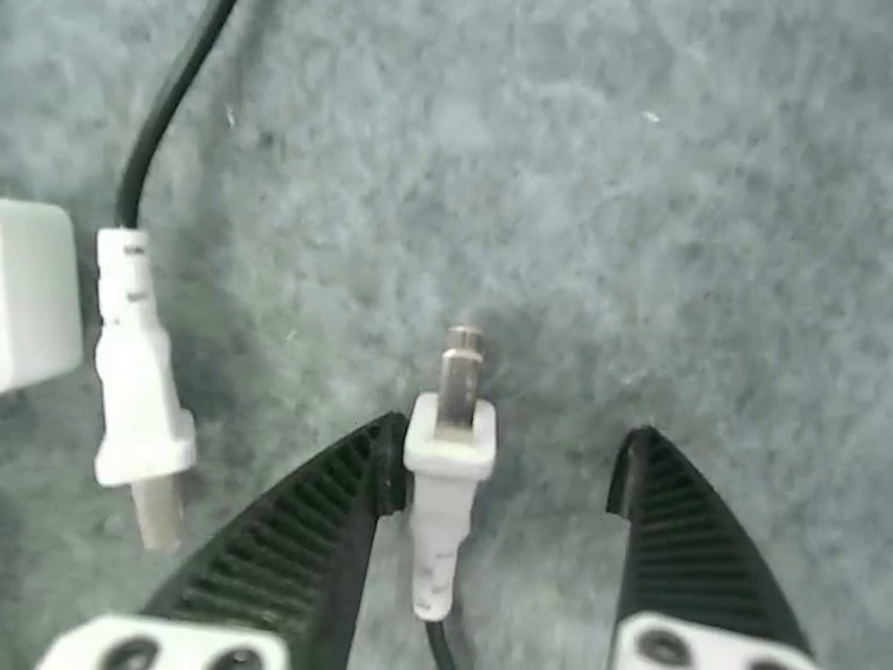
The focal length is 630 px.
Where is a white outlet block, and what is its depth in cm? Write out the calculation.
Position in the image: (31, 309)
Edge pixels: (41, 203), (41, 381)
Size in the image = 381 - 203 = 178 px
True size ≈ 2.9 cm
Distance from the camera = focal length · true size / size in the image = 630 · 2.9 / 178 = 10.3 cm
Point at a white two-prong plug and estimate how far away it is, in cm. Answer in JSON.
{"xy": [447, 447], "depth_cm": 10.2}
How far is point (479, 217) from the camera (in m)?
0.12
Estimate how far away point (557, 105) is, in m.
0.12
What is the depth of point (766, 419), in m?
0.12
